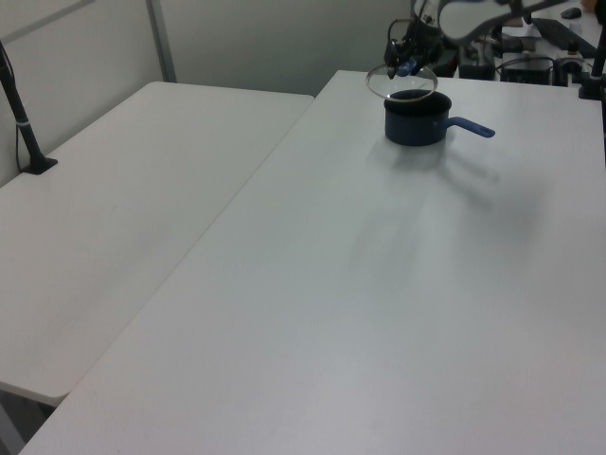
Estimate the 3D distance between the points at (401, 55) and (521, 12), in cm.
35.2
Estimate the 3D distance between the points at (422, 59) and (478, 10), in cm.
29.8
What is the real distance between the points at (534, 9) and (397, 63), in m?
0.381
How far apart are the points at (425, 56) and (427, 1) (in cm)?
16.1
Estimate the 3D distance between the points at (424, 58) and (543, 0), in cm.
37.8
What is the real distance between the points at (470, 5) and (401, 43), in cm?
25.7
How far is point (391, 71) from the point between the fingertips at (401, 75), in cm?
4.7
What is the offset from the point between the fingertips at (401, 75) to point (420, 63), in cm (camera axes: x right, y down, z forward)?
3.9, -2.1, -2.7
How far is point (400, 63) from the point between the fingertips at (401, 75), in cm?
6.5
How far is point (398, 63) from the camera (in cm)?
130.1
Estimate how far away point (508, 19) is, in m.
0.997
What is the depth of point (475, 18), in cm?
102.2
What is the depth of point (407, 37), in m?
1.251
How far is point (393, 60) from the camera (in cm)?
128.7
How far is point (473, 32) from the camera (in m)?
1.043
